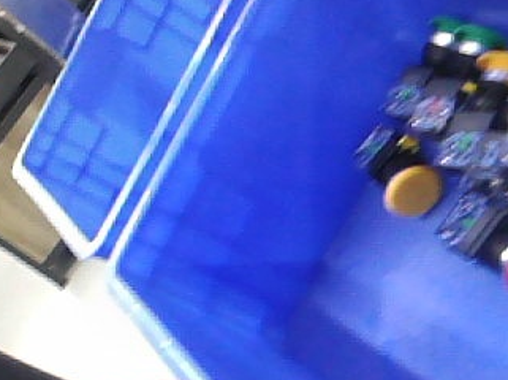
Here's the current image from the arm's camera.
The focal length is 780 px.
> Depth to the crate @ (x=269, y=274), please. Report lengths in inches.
24.1in.
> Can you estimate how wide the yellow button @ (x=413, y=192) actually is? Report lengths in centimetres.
3.8cm.
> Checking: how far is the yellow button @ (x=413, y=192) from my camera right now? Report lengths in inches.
21.2in.
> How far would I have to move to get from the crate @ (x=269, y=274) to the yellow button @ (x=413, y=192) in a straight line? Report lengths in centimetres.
12.8cm.
